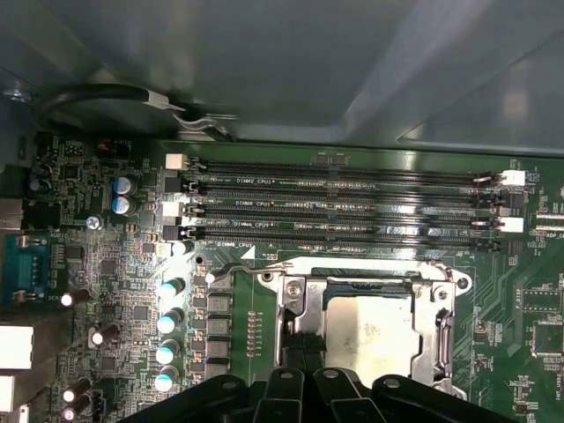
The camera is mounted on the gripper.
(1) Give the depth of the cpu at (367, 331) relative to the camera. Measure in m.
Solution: 0.161m from the camera.
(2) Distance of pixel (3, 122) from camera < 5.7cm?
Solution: No
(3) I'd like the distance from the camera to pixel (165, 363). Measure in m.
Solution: It's 0.165m away.
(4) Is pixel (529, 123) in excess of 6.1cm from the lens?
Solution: Yes
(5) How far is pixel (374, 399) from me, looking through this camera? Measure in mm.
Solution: About 107mm from the camera.
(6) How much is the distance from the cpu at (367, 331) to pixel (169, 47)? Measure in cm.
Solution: About 13.9cm, straight-line.
